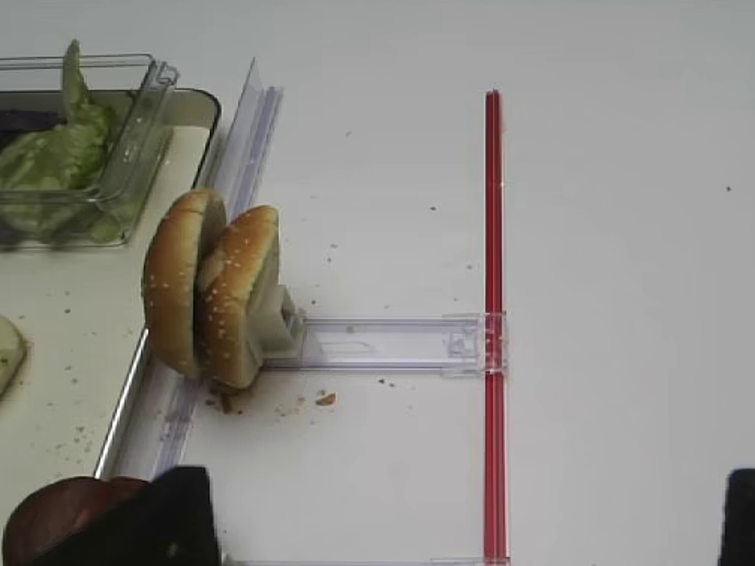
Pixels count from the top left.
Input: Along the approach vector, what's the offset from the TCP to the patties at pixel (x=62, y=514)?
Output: 5.3 inches in the pointing direction.
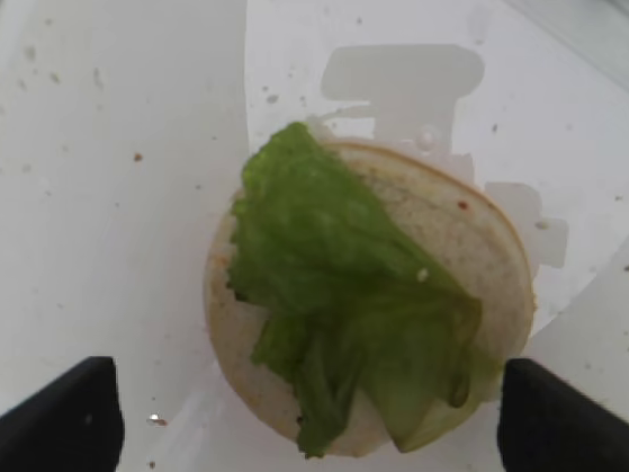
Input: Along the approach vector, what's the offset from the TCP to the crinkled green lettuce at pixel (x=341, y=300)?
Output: 0.9 inches in the pointing direction.
